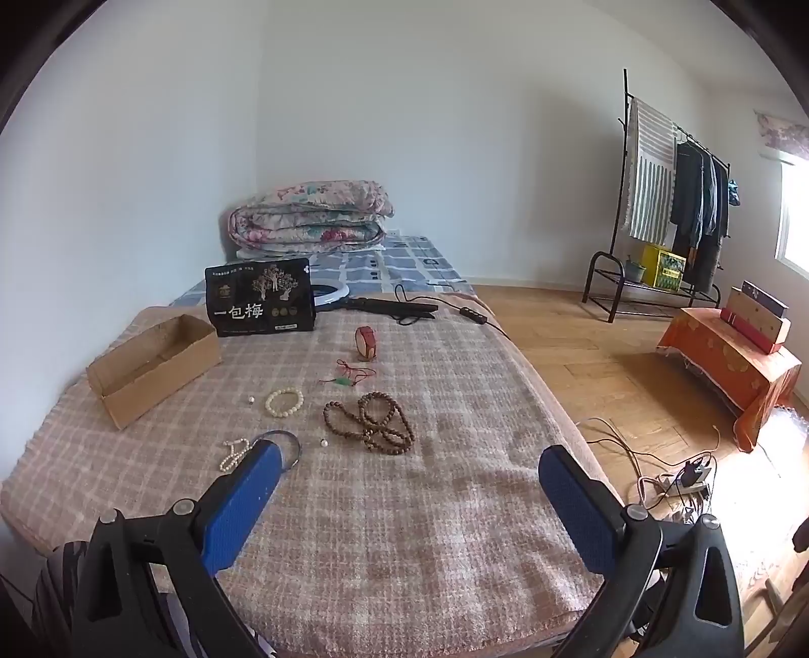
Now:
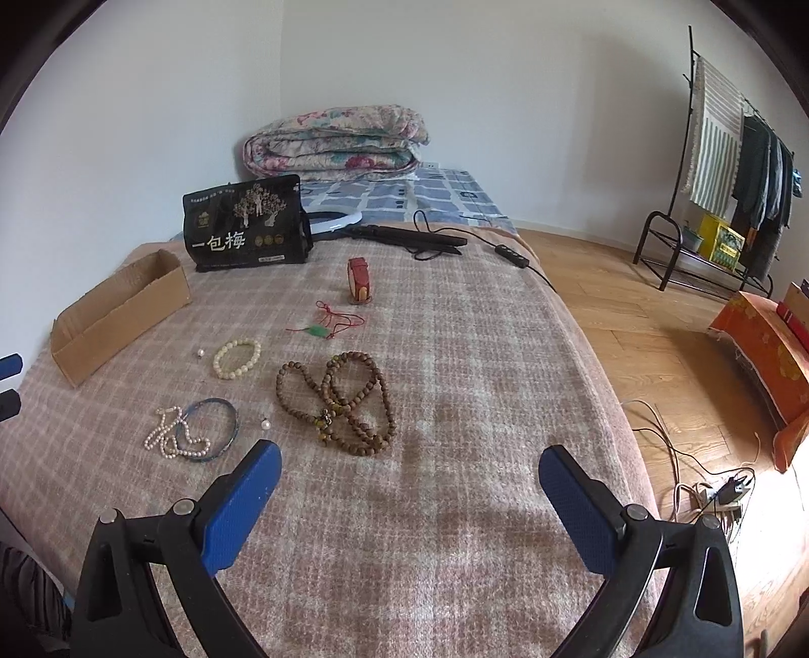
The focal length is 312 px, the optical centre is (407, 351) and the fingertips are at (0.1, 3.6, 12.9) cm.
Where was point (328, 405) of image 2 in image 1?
[367, 427]
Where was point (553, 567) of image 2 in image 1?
[532, 504]
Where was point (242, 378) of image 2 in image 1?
[294, 415]
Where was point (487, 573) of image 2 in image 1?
[491, 512]
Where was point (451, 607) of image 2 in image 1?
[474, 535]
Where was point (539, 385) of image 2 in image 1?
[502, 402]
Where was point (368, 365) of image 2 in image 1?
[387, 400]
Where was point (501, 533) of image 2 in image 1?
[494, 486]
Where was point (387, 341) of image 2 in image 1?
[395, 384]
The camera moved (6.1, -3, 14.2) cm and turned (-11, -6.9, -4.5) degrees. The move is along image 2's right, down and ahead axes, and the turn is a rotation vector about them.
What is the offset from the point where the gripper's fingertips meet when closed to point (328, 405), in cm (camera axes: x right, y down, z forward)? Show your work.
In image 1: (367, 427)
Lens distortion: small
Corrected for the turn = (367, 427) rotated by (11, 6.9, 4.5) degrees = (402, 363)
Disparity in x = 402 - 328 = 74 px
Pixels from centre = 402 - 407 = -5 px
Depth = (focal length × move right - pixels from centre × move ahead) / disparity = (312 × 6.1 - (-5) × 14.2) / 74 = (1903.2 - (-71)) / 74 = 1974.2 / 74 = 26.7 cm
Right of the camera ≈ -7.0 cm
Down from the camera ≈ 4.8 cm
From the fingertips = (right, down, depth) - fingertips = (-7.0, 4.8, 26.7) - (0.1, 3.6, 12.9) = (-7.1, 1.2, 13.8) cm
Would closing now pinch that exact spot? no
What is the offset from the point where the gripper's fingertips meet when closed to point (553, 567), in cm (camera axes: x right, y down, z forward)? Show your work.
In image 1: (532, 504)
Lens distortion: too large to triangulate
Estimated depth ≈ 16.3 cm
Right of the camera ≈ 10.3 cm
Down from the camera ≈ 15.3 cm
From the fingertips = (right, down, depth) - fingertips = (10.3, 15.3, 16.3) - (0.1, 3.6, 12.9) = (10.2, 11.7, 3.4) cm
Would closing now pinch that exact spot? no
